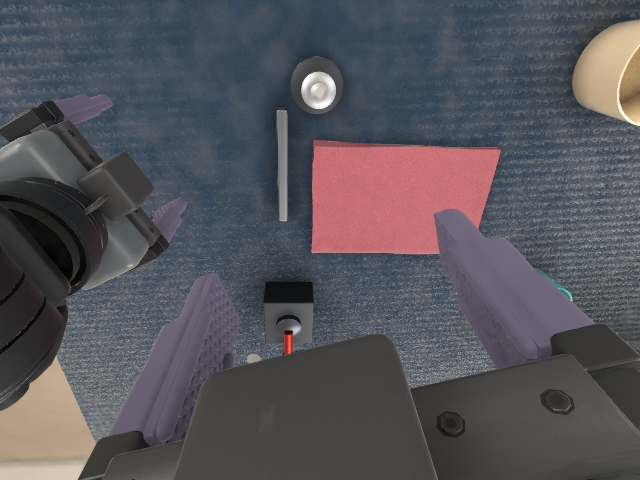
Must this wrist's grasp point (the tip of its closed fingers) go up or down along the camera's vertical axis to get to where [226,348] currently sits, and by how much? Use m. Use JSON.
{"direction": "down", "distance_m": 0.031}

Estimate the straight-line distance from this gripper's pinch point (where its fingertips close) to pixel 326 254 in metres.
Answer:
0.507

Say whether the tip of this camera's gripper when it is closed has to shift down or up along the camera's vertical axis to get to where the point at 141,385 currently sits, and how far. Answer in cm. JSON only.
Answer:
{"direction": "down", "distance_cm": 3.0}

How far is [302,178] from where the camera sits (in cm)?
58.9

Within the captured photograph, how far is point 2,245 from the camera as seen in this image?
0.169 m

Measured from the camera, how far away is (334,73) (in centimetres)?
50.2

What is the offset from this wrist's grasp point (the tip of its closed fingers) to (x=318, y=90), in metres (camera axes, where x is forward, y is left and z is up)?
(0.298, 0.006, 0.204)

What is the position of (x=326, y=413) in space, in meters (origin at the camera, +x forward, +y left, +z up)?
(0.045, -0.001, -0.022)

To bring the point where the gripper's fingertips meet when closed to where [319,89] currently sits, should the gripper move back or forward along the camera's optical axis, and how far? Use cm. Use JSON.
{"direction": "forward", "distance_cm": 29.8}

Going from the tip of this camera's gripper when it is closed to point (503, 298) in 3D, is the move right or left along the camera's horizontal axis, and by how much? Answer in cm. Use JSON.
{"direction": "right", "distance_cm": 4.5}

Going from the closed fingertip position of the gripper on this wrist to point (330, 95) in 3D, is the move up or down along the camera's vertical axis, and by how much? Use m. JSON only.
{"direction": "up", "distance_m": 0.204}

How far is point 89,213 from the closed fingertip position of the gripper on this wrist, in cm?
14.7

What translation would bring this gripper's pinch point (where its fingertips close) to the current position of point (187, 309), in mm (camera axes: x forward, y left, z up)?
(-22, 55, -13)

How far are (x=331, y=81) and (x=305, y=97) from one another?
39 millimetres

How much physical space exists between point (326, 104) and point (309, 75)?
0.042 meters

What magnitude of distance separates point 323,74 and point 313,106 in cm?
4.1

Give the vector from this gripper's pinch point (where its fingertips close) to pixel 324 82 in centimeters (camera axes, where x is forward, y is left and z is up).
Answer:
(30.6, -0.1, 21.7)

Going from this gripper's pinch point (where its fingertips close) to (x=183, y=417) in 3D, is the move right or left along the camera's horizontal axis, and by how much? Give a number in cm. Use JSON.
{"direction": "left", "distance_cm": 4.4}

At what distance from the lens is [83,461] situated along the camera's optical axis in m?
2.117

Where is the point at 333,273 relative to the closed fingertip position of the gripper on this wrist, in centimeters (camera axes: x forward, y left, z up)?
(52.9, -2.1, -5.1)
